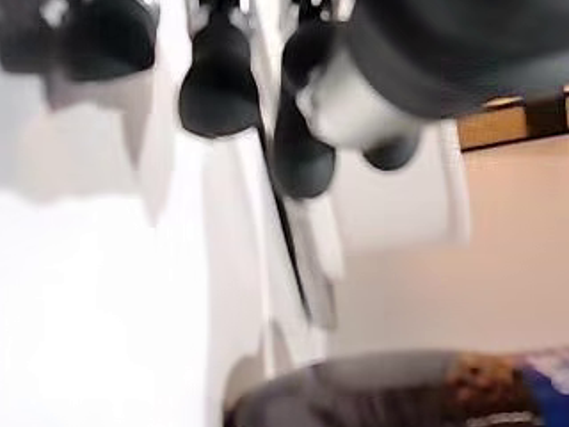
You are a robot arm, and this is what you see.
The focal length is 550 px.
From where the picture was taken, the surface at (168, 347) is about 104 millimetres away.
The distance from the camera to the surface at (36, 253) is 67 millimetres.
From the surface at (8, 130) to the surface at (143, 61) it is 26 millimetres.
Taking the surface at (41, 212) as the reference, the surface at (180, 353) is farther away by 41 millimetres.
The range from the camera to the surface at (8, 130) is 64 millimetres.
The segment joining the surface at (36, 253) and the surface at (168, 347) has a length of 43 millimetres.
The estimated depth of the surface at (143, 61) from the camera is 84 millimetres.
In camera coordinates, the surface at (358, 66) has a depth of 75 millimetres.
